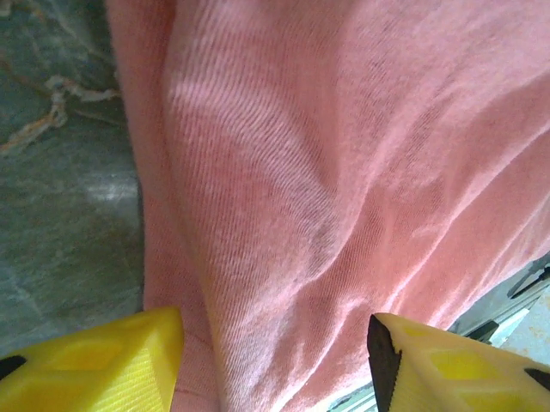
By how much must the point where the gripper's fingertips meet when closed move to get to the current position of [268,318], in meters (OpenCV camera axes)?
(-0.002, 0.003, 0.019)

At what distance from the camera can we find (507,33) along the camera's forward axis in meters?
0.117

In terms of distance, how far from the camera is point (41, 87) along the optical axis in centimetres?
6.3

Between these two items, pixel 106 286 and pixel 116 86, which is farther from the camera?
pixel 106 286

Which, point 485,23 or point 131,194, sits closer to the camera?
point 131,194

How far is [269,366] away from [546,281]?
1.997ft

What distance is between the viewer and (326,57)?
3.32 inches

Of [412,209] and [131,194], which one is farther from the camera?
[412,209]

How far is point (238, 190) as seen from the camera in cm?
8.6

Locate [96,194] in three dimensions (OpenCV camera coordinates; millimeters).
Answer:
(-41, -3, 79)

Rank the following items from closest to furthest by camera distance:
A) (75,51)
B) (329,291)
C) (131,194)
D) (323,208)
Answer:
(75,51)
(131,194)
(323,208)
(329,291)

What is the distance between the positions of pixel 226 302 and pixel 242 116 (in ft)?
0.173

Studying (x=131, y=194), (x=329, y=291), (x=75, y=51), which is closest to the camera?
(x=75, y=51)

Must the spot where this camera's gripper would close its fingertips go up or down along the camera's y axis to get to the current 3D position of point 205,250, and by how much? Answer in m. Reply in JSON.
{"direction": "up", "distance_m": 0.023}

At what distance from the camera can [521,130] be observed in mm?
157

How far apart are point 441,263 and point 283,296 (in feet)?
0.424

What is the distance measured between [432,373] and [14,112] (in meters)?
0.091

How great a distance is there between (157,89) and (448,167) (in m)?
0.125

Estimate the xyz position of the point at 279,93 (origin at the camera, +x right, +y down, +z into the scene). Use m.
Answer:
(0.002, -0.027, 0.080)

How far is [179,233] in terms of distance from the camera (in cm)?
9.1

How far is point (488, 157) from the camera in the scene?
0.515 ft

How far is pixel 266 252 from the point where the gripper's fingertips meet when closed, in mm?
22

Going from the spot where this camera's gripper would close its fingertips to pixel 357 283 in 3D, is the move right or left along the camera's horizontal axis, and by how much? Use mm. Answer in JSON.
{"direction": "right", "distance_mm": 35}

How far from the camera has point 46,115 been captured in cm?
6.6

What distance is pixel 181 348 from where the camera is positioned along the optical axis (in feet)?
0.309

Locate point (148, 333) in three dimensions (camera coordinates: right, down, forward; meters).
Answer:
(-0.029, 0.030, 0.079)

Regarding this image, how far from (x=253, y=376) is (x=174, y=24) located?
0.112 metres
